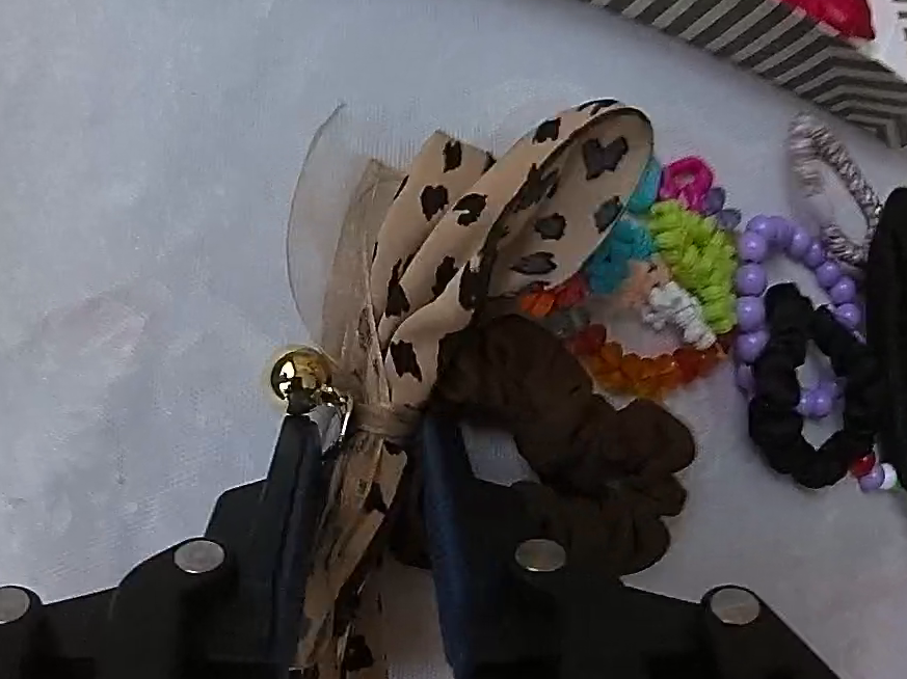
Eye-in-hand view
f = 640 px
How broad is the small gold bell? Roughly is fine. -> Approximately 13 mm.
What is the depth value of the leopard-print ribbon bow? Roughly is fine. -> Approximately 112 mm.
